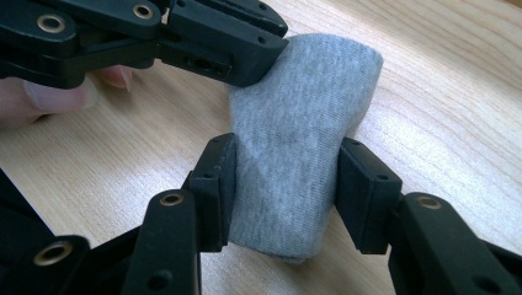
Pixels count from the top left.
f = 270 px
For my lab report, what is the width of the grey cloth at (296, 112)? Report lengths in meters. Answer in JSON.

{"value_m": 0.037}

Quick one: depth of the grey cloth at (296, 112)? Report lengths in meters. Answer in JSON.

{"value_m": 0.082}

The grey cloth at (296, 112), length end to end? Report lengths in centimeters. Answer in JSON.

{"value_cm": 6.9}

